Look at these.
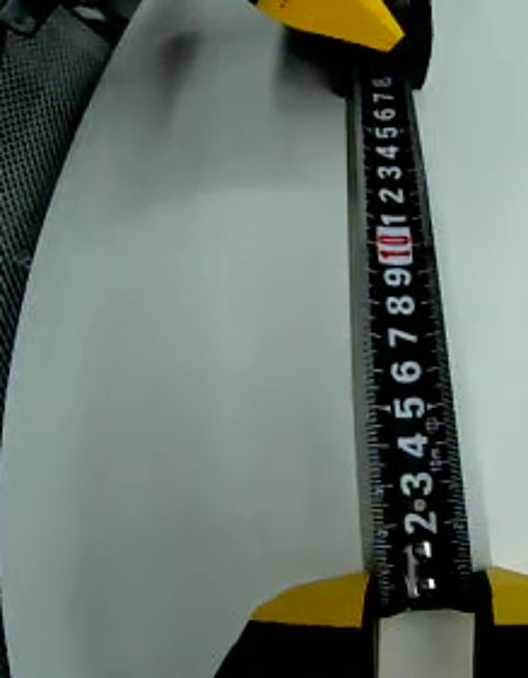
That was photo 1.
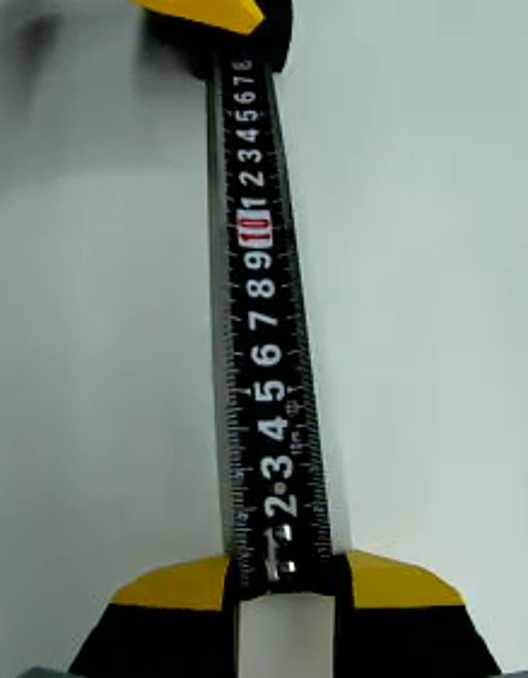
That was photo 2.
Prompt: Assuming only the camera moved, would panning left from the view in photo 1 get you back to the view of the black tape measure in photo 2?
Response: No

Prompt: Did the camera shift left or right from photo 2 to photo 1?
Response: Left

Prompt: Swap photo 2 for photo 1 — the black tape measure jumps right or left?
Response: Right

